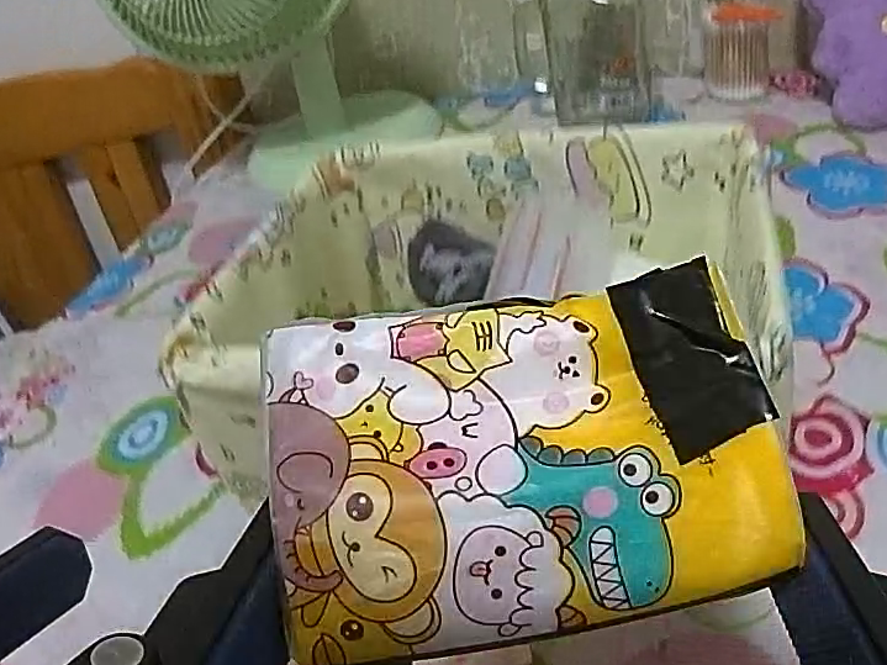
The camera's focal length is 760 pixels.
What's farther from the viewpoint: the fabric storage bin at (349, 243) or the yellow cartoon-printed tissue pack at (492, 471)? The fabric storage bin, by depth.
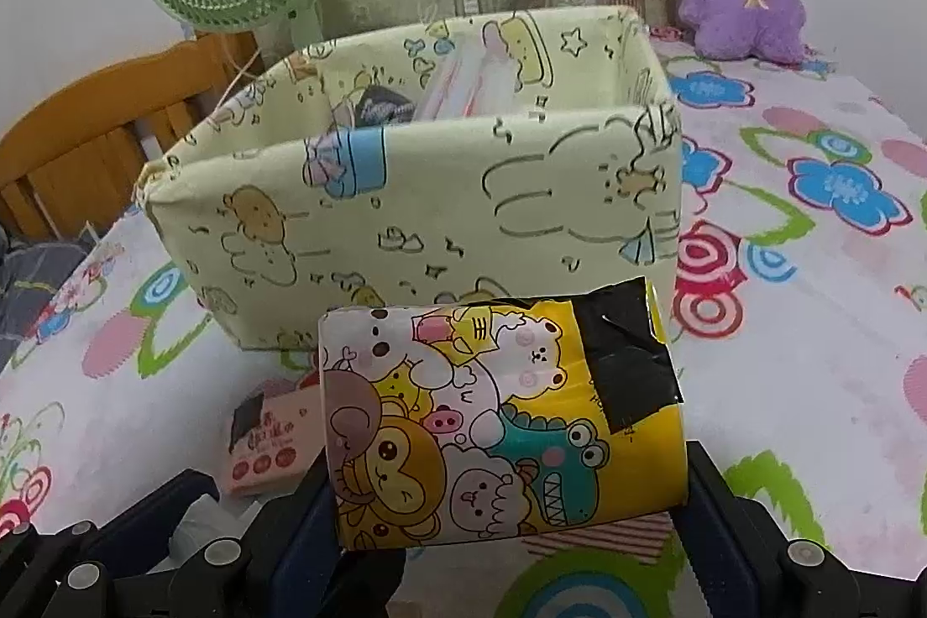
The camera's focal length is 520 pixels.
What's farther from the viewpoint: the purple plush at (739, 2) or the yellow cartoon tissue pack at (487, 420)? The purple plush, by depth.
